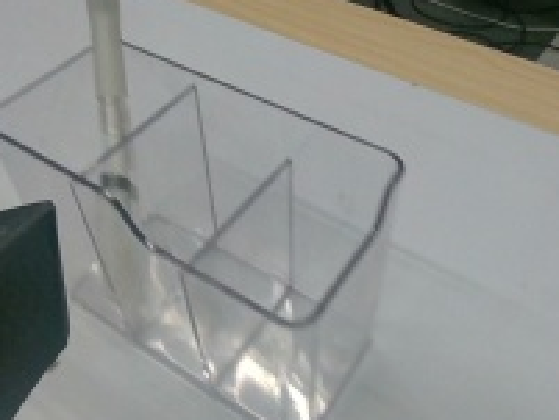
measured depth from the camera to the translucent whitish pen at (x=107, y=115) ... 23.2 cm
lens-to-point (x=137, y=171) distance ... 22.1 cm
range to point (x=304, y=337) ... 16.4 cm
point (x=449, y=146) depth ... 33.2 cm
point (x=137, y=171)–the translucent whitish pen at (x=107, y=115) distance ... 2.9 cm
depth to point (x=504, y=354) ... 24.8 cm
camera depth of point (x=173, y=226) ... 24.2 cm
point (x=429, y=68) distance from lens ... 41.7 cm
